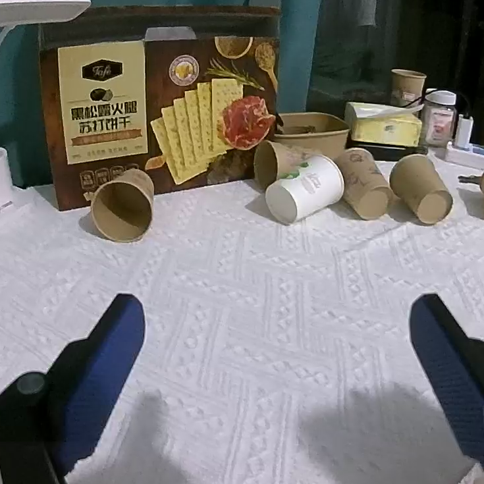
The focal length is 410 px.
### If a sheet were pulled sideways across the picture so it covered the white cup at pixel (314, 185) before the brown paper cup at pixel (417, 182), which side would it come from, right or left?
left

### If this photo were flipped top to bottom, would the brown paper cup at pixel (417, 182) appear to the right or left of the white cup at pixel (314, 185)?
right

